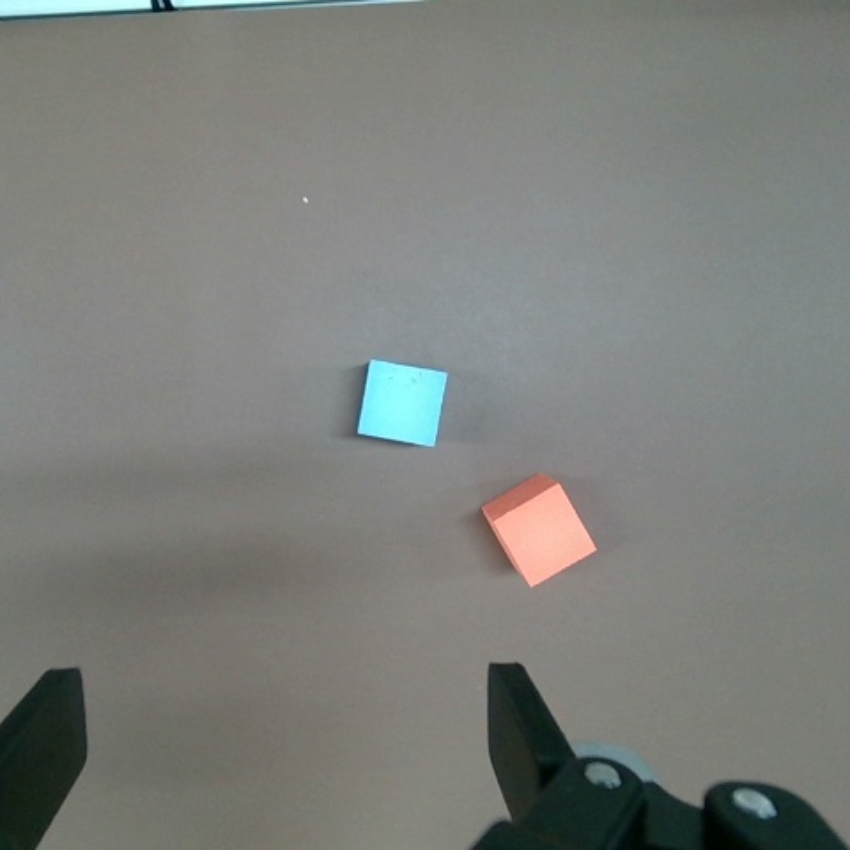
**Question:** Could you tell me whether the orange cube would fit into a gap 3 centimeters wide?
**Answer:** nope

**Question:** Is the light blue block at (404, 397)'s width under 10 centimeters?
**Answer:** yep

